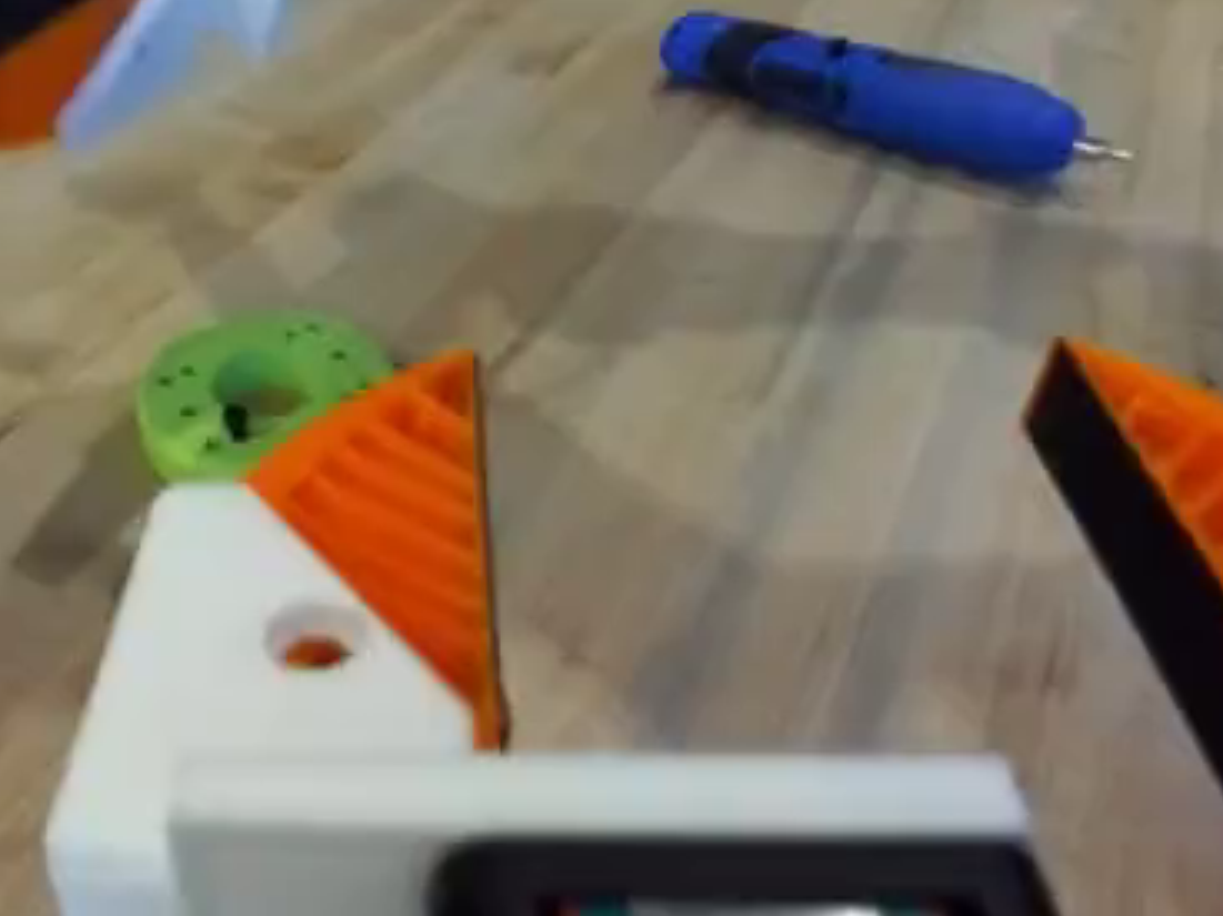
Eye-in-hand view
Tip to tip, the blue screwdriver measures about 22.2 centimeters.
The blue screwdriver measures 4.7 centimeters across.
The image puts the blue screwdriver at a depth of 57.7 centimeters.
